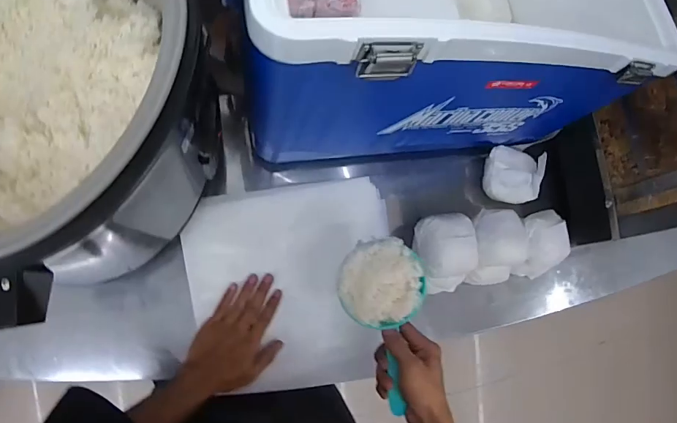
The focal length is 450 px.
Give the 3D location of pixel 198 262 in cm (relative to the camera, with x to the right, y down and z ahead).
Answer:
(-18.5, 6.8, 57.3)

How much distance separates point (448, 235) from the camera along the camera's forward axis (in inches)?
22.70

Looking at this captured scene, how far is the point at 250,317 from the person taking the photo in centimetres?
56.8

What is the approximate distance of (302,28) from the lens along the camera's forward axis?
0.956 feet

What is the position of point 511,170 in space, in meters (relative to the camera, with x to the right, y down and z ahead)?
(0.267, -0.061, 0.654)

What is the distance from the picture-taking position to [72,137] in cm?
36.3

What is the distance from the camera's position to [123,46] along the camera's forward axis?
15.10 inches

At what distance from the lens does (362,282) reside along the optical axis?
48.3cm

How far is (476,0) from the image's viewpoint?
660 mm

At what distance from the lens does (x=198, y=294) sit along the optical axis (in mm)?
573

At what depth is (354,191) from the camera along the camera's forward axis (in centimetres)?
63.6

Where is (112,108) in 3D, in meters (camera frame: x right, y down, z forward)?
(-0.214, -0.098, 0.381)
